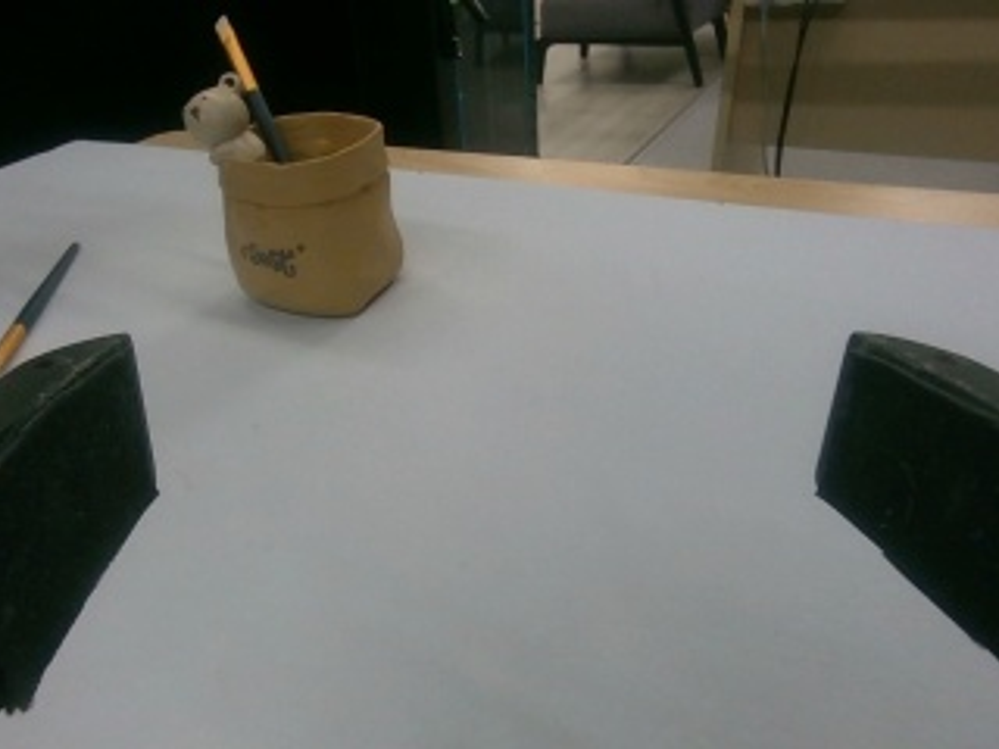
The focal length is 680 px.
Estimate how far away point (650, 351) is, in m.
0.274
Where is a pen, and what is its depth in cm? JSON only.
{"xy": [35, 304], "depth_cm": 36.3}
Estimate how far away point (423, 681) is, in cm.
17.0
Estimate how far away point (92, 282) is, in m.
0.391
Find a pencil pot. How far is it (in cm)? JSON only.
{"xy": [310, 223], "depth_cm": 29.5}
